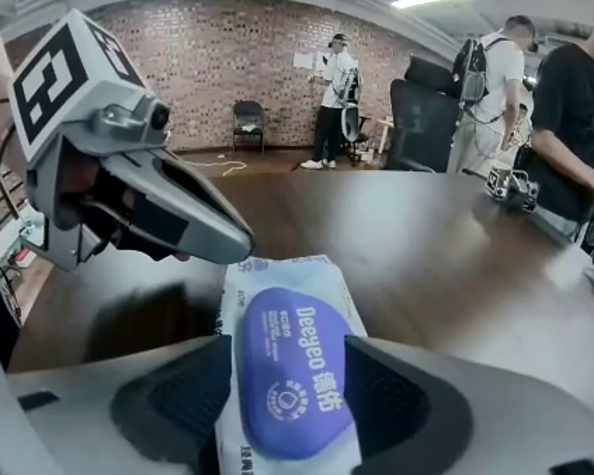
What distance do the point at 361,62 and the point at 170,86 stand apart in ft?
10.26

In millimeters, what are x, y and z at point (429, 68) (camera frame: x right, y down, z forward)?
(769, -958, 901)

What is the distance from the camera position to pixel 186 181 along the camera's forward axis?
149 millimetres

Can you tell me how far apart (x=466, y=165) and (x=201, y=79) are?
128.77 inches

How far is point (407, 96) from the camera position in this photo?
945 mm

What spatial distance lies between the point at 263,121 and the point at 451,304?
341.3cm

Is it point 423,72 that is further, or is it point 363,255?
point 423,72

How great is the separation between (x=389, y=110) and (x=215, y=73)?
3320 mm

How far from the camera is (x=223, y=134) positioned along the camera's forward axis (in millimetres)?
2969

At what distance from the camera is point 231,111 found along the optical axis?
2.81 meters

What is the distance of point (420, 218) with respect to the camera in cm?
34.8

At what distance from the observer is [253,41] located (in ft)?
7.55

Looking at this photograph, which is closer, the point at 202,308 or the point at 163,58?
the point at 202,308

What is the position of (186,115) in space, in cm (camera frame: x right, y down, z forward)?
(-161.3, -179.3, 259.0)

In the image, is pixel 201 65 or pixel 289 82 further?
pixel 289 82

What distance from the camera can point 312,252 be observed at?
253 millimetres

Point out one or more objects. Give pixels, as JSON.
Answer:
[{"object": "purple oval lid", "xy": [288, 373]}]

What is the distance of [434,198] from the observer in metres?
0.43
